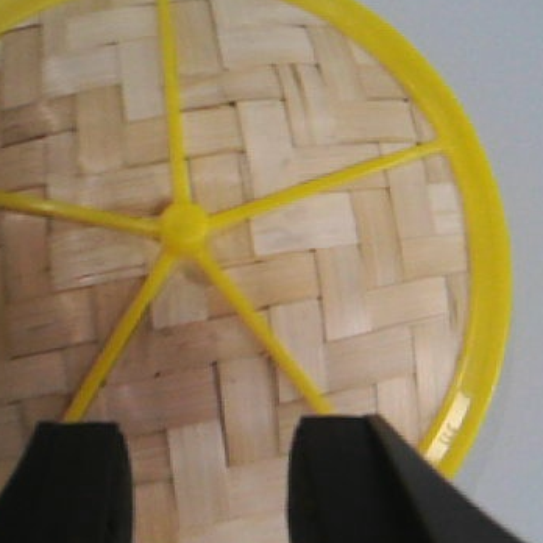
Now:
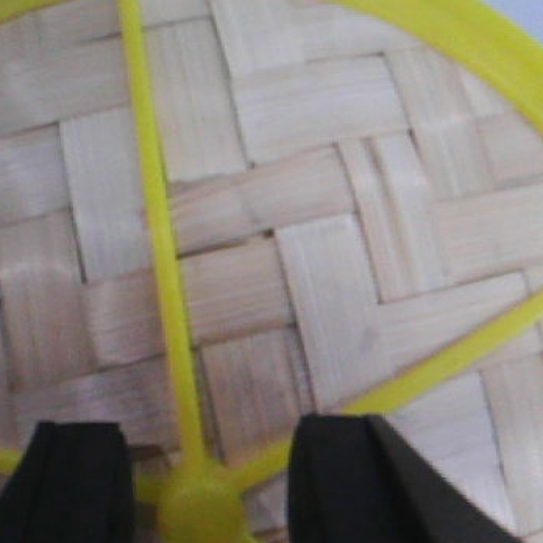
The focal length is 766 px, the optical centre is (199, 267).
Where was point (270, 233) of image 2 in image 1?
[233, 103]
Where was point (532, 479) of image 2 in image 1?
[380, 259]
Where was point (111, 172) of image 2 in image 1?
[144, 69]
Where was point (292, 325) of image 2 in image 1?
[242, 151]
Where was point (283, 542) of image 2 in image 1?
[230, 267]
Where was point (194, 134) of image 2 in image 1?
[192, 54]
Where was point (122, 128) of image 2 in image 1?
[151, 48]
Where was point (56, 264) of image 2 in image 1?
[110, 112]
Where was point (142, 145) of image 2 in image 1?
[162, 57]
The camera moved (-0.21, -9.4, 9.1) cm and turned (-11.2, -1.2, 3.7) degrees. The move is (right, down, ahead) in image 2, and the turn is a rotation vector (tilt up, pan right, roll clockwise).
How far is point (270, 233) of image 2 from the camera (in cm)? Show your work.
Match in image 1: (233, 103)
Lens distortion: small
Corrected for the turn = (233, 103) rotated by (11.2, 1.2, -3.7) degrees = (235, -65)
Shift in y = -65 - 233 = -298 px
Pixels from centre = -65 - 267 = -332 px
Depth = (focal length × move down - pixels from centre × move ahead) / shift = (766 × (-9.4) - (-332) × 9.1) / (-298) = (-7200.4 - (-3021.2)) / (-298) = -4179.2 / (-298) = 14.0 cm
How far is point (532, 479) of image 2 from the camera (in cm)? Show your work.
Match in image 1: (380, 259)
Lens distortion: small
Corrected for the turn = (380, 259) rotated by (11.2, 1.2, -3.7) degrees = (396, 94)
Shift in y = 94 - 479 = -385 px
Pixels from centre = 94 - 267 = -173 px
Depth = (focal length × move down - pixels from centre × move ahead) / shift = (766 × (-9.4) - (-173) × 9.1) / (-385) = (-7200.4 - (-1574.3)) / (-385) = -5626.1 / (-385) = 14.6 cm
